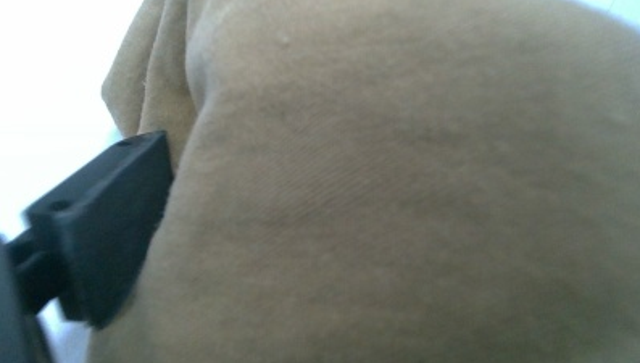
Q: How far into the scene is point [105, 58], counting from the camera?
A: ~12.5 centimeters
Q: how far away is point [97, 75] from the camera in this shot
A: ~12.0 centimeters
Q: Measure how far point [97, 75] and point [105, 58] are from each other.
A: ~0.9 centimeters
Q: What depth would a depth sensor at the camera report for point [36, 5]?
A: ~12.1 centimeters
